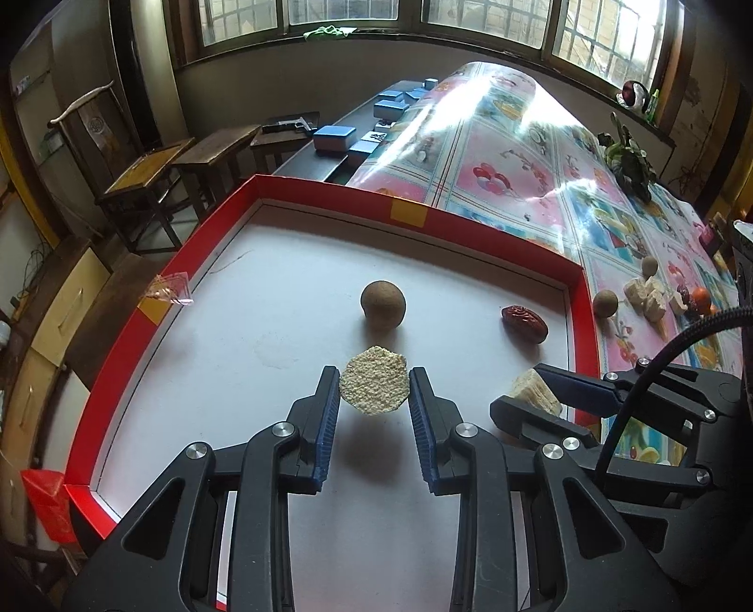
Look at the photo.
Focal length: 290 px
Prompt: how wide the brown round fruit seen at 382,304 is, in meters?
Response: Probably around 0.023 m.

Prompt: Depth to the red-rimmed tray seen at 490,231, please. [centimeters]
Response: 18.2 cm.

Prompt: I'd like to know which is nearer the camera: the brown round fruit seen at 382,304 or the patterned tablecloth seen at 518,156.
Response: That's the brown round fruit.

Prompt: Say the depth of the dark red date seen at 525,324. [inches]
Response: Depth: 6.2 in.

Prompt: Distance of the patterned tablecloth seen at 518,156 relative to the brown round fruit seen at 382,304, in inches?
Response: roughly 11.1 in

